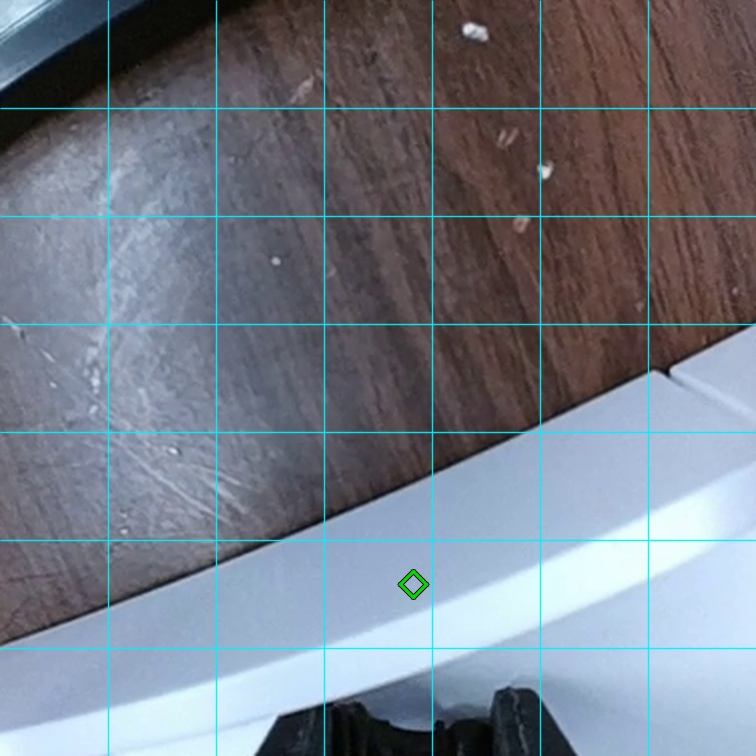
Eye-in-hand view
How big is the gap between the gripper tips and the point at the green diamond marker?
1.9 in
